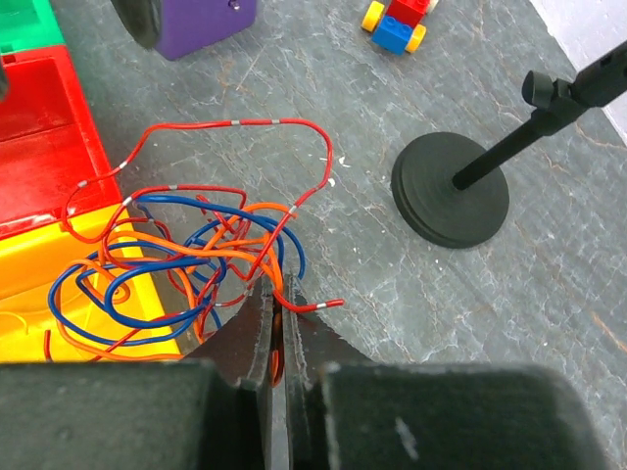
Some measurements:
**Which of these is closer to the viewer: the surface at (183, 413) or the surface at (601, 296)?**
the surface at (183, 413)

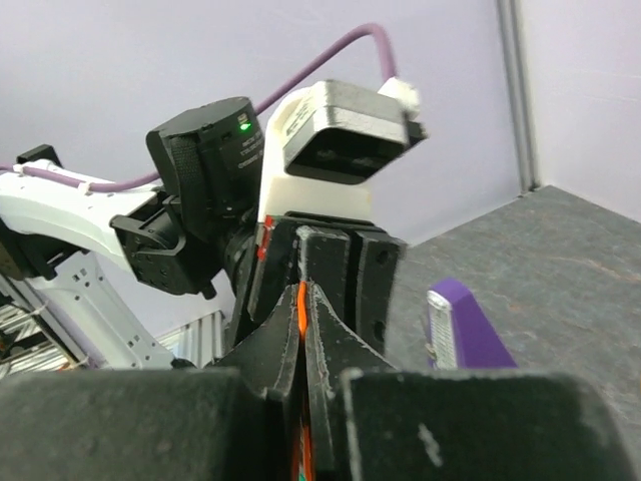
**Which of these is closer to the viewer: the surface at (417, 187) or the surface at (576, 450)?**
the surface at (576, 450)

